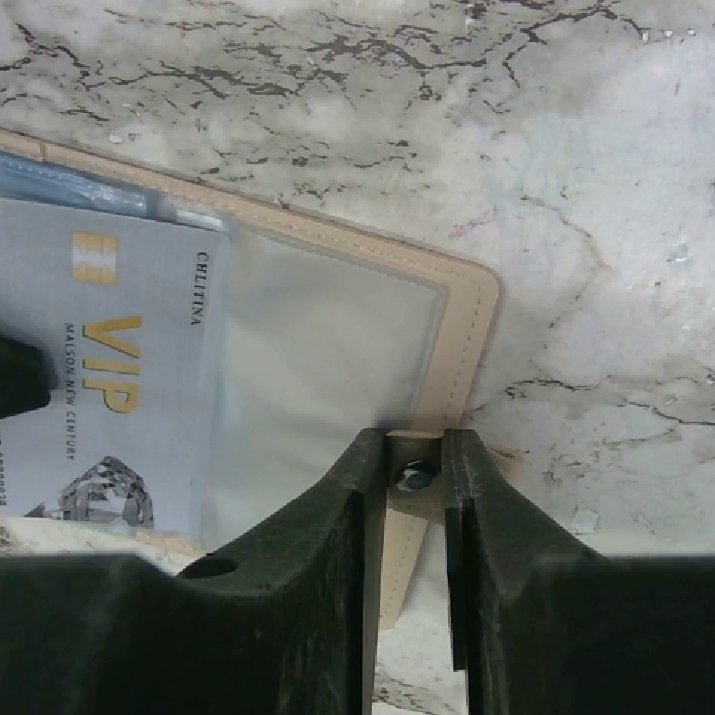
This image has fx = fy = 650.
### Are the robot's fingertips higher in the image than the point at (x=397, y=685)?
Yes.

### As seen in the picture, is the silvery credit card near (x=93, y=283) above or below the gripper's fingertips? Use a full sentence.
In the picture, the silvery credit card near (x=93, y=283) is above the gripper's fingertips.

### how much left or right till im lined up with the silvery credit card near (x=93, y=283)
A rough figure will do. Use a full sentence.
Measured sideways from the fingers, the position of the silvery credit card near (x=93, y=283) is 3 in to the left.

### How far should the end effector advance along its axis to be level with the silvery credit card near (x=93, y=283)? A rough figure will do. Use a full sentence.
The forward offset of the silvery credit card near (x=93, y=283) from the gripper's fingertips along the approach axis is 1 in.

